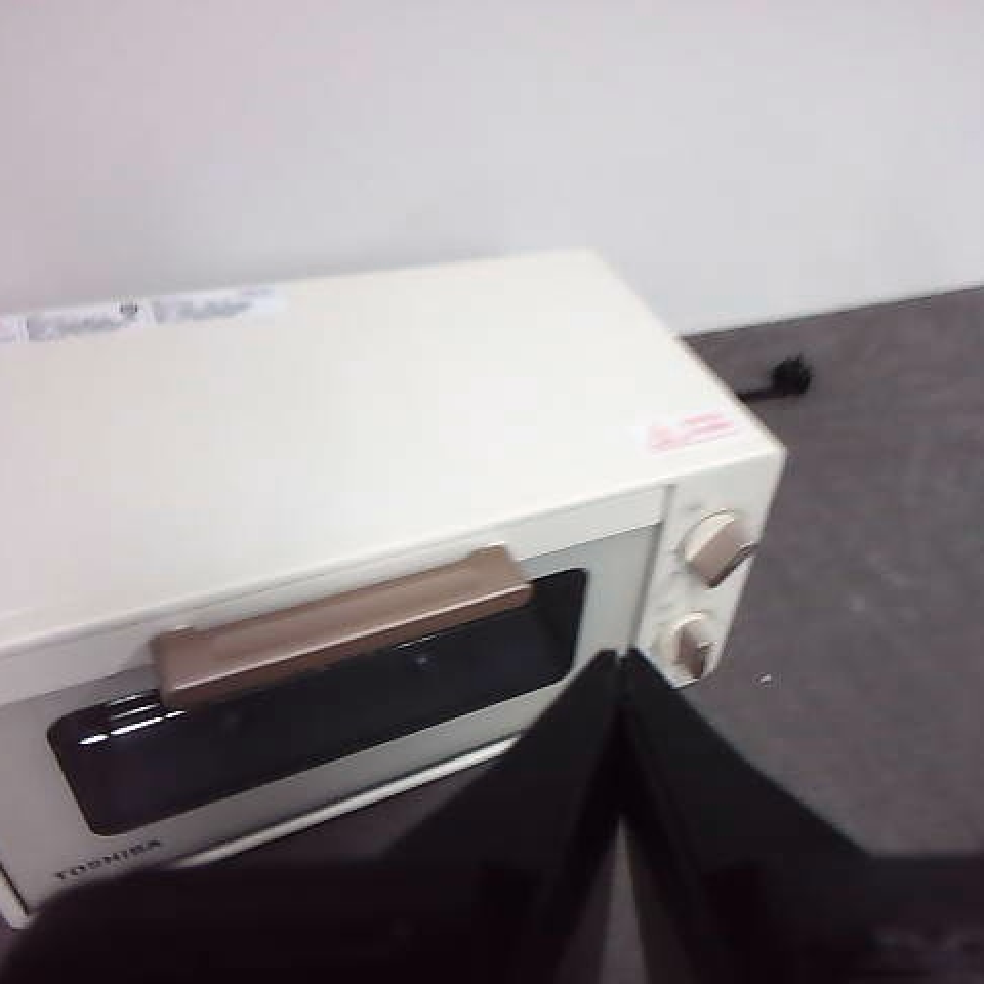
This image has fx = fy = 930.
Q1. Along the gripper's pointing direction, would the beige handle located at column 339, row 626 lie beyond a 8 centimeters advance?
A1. yes

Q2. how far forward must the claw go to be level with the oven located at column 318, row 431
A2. 27.8 centimeters

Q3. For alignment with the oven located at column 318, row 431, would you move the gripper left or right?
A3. left

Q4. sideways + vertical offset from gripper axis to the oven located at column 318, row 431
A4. left by 12.9 centimeters, then down by 4.4 centimeters

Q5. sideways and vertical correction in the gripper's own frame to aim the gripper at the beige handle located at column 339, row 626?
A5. left by 10.3 centimeters, then down by 9.3 centimeters

